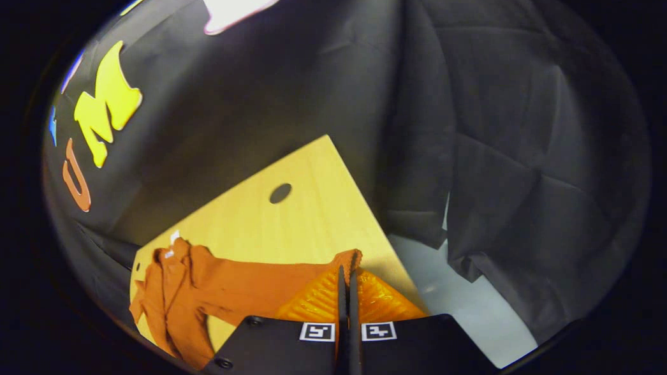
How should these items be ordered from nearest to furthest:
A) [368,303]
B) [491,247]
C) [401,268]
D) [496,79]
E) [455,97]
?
[368,303]
[401,268]
[496,79]
[455,97]
[491,247]

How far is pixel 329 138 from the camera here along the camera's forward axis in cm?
46.1

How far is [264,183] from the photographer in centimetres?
43.0

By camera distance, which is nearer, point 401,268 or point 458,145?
point 401,268

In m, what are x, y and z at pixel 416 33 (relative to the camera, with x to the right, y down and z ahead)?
(0.205, -0.443, 0.347)

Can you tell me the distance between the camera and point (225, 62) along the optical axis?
30.2cm

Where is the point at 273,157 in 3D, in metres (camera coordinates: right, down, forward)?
(-0.151, -0.085, 0.498)

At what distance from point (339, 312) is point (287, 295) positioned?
15.6 cm

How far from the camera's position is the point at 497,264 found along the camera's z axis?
509 millimetres

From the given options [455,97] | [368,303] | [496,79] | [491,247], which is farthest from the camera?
[491,247]

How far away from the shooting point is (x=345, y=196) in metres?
0.29

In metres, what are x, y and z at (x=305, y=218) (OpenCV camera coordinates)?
(-0.041, 0.051, 0.291)

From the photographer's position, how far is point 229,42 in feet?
0.90

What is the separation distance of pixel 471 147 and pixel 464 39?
351 millimetres

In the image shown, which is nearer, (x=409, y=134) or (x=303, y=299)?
(x=303, y=299)

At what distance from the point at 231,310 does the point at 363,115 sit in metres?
0.53

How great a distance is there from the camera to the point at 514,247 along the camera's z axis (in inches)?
16.49

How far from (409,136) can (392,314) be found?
22.87 inches

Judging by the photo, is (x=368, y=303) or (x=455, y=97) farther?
(x=455, y=97)

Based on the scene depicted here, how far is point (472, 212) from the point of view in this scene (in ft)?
1.91

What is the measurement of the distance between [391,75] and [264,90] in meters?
0.30

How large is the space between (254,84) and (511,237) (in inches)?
32.59

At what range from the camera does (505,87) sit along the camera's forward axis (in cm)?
28.4
